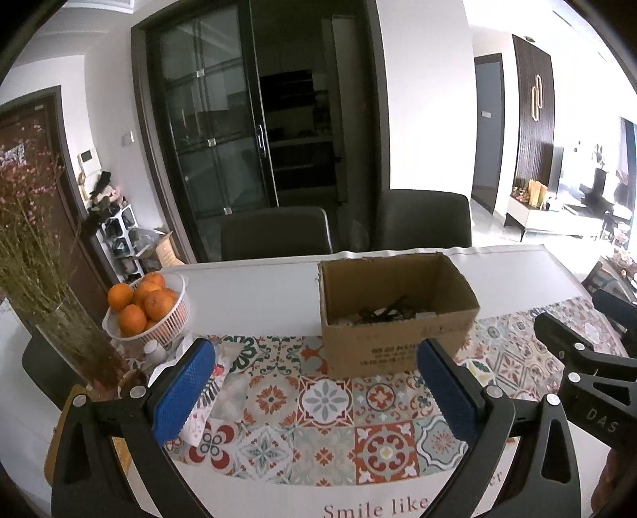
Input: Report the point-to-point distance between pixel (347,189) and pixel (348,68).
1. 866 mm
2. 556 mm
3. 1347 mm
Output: 1.
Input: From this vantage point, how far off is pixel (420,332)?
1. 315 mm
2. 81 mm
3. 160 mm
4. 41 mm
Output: 1.
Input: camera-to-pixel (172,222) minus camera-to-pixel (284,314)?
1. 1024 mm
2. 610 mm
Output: 1.
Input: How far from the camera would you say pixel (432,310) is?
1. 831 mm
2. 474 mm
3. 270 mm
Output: 2.
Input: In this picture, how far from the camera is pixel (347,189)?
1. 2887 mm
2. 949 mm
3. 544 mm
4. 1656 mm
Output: 4.
